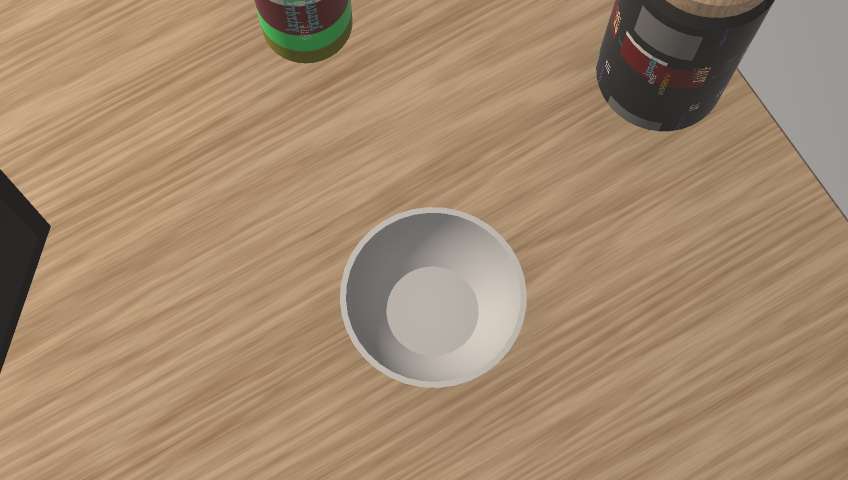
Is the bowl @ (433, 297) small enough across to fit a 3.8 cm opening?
no
